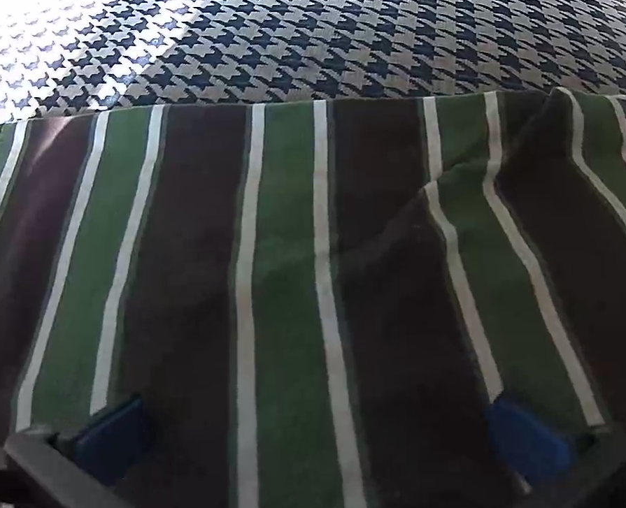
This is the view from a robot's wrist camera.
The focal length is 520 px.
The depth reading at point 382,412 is 15.0 cm.
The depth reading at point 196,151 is 23.1 cm.
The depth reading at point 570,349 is 15.8 cm.
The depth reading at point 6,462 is 8.0 cm.
